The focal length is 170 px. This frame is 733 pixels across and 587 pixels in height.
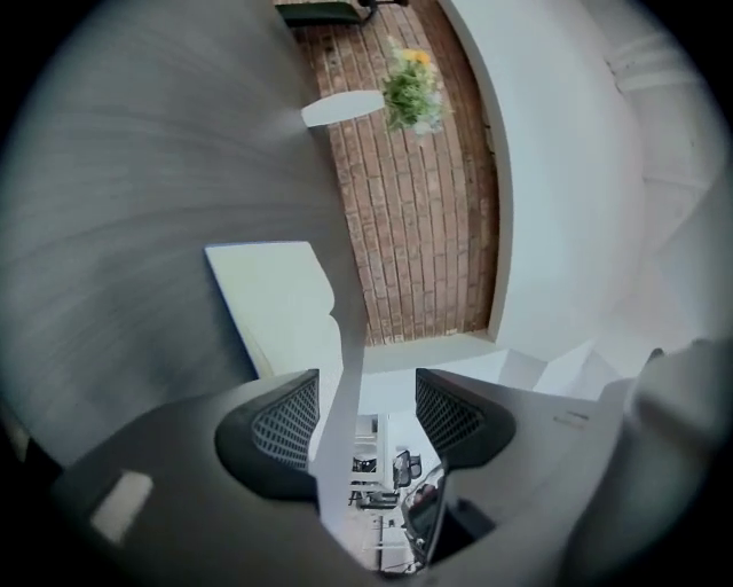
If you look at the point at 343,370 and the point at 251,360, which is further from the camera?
the point at 343,370

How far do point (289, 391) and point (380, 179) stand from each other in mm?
701

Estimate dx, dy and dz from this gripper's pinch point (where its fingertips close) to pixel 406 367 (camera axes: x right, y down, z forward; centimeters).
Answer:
(16.7, 31.4, 65.0)

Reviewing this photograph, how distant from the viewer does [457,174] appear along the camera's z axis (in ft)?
1.837

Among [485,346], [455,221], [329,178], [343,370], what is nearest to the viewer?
[343,370]

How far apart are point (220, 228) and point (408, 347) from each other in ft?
2.927

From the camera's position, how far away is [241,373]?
0.117 metres

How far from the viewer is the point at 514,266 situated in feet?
1.884

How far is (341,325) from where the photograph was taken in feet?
1.395

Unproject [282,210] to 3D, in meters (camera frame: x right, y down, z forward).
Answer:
(-0.124, -0.114, 0.220)

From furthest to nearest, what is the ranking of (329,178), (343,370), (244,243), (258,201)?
(329,178) → (343,370) → (258,201) → (244,243)

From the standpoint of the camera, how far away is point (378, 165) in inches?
22.25

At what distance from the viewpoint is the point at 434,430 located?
0.225 ft

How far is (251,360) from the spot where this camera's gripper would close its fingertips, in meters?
0.117

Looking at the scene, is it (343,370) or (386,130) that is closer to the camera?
(343,370)

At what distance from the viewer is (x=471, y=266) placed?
71.2cm

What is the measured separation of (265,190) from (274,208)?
2.6 centimetres

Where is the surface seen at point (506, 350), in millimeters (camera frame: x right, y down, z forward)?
(682, 302, 693)

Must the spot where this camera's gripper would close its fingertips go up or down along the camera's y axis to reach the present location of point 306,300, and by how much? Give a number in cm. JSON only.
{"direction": "up", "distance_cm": 3.6}

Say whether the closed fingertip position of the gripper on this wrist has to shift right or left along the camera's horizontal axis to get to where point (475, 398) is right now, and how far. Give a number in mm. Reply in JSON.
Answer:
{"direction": "right", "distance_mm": 30}

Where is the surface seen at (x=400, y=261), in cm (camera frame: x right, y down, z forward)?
(13.4, -11.7, 72.1)

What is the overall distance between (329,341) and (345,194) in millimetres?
556

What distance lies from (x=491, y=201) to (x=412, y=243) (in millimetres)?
393

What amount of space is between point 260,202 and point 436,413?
25.2 centimetres

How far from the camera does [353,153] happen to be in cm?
54.6

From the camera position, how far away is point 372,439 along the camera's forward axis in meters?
1.405
